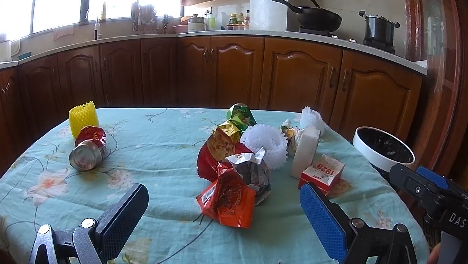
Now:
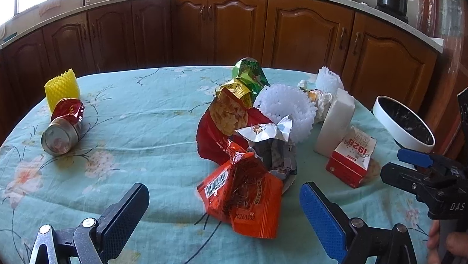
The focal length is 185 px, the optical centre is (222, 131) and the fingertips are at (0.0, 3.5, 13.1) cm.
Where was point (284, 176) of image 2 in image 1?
[258, 189]
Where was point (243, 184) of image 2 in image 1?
[227, 192]
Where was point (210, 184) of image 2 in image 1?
[205, 194]
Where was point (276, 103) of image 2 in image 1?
[256, 139]
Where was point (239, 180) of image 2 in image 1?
[225, 188]
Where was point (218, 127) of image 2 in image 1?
[212, 155]
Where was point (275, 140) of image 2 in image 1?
[252, 164]
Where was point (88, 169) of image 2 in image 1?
[111, 182]
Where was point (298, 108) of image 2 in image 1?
[273, 142]
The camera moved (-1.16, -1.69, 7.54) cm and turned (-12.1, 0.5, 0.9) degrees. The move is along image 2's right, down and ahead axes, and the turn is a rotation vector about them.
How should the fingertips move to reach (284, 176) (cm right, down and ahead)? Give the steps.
In image 1: (258, 189)
Lens distortion: small
Corrected for the turn = (258, 189) rotated by (12.1, -0.5, -0.9) degrees = (255, 148)
Disparity in x = 255 − 284 = -29 px
Pixels from centre = 255 − 222 = 33 px
Depth = (focal length × move right − pixels from centre × move ahead) / disparity = (185 × (-1.16) − 33 × 7.54) / (-29) = (-214.6 − 248.82) / (-29) = -463.42 / (-29) = 16.0 cm
Right of the camera ≈ 5.7 cm
Down from the camera ≈ 4.2 cm
Offset = (right, down, depth) − fingertips = (5.7, 4.2, 16.0) − (0.0, 3.5, 13.1) = (5.7, 0.7, 2.9) cm
Would the fingertips close on that exact spot? no
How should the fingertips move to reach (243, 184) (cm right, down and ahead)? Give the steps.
In image 1: (227, 192)
Lens distortion: small
Corrected for the turn = (227, 192) rotated by (12.1, -0.5, -0.9) degrees = (226, 151)
Disparity in y = 151 − 184 = -33 px
Pixels from centre = 151 − 131 = 20 px
Depth = (focal length × move down − pixels from centre × move ahead) / disparity = (185 × (-1.69) − 20 × 7.54) / (-33) = (-312.65 − 150.8) / (-33) = -463.45 / (-33) = 14.0 cm
Right of the camera ≈ 1.6 cm
Down from the camera ≈ 4.2 cm
Offset = (right, down, depth) − fingertips = (1.6, 4.2, 14.0) − (0.0, 3.5, 13.1) = (1.6, 0.7, 0.9) cm
Would the fingertips close on that exact spot? maybe
